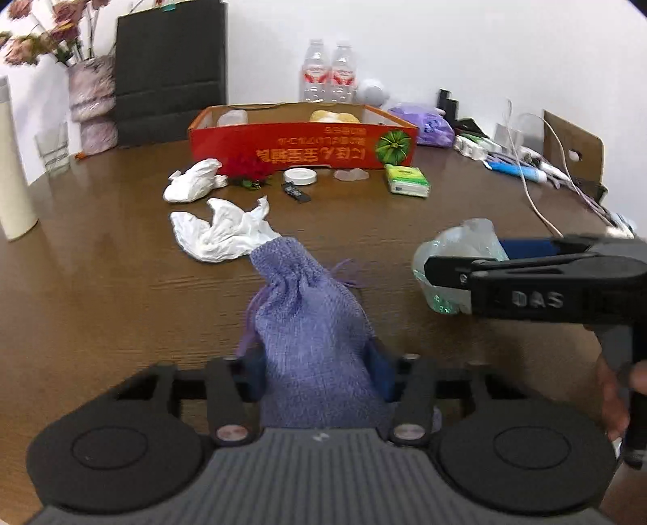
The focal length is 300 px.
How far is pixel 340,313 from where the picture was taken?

~13.4 cm

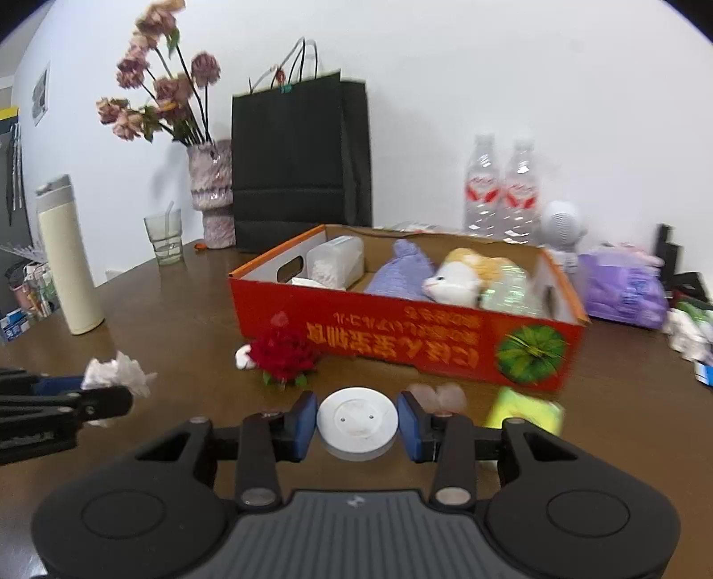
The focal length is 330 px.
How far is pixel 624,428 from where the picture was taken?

~20.1 cm

